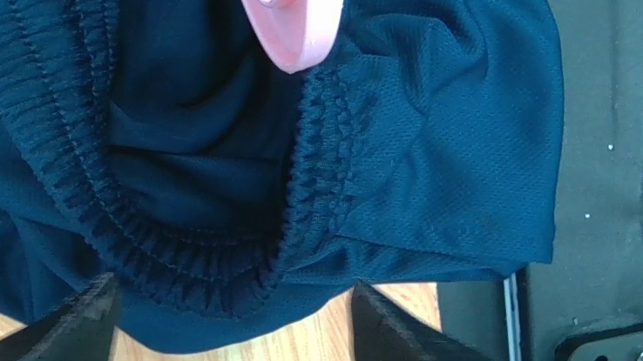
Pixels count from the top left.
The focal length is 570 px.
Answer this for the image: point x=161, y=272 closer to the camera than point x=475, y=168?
Yes.
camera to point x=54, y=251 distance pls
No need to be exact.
7 inches.
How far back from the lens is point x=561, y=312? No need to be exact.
10 inches.
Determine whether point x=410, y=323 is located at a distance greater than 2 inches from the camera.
Yes.
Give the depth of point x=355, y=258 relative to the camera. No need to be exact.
8 inches.
